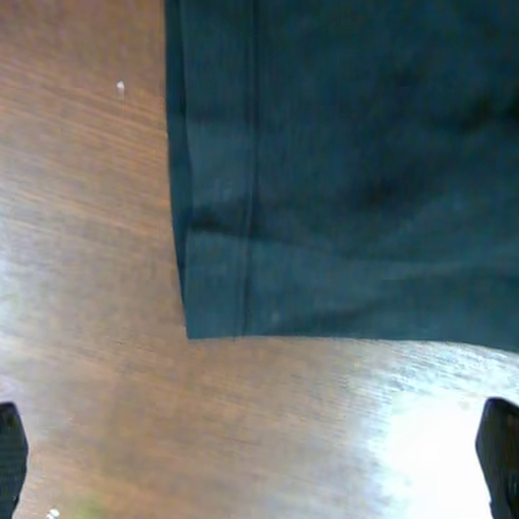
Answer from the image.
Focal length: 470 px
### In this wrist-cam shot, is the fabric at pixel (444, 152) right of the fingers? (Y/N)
Y.

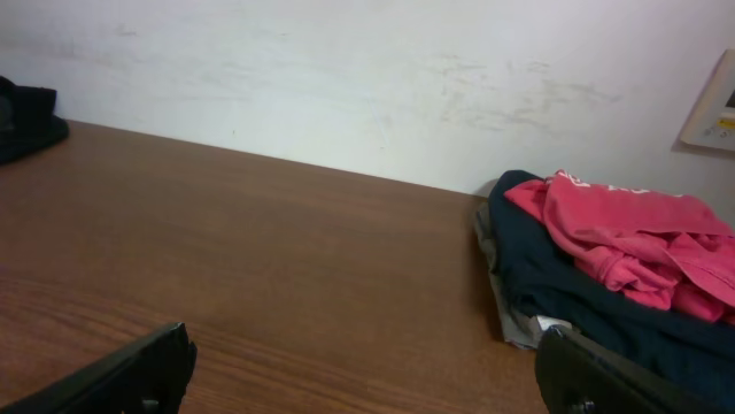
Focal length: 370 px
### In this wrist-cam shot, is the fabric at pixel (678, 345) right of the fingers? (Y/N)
Y.

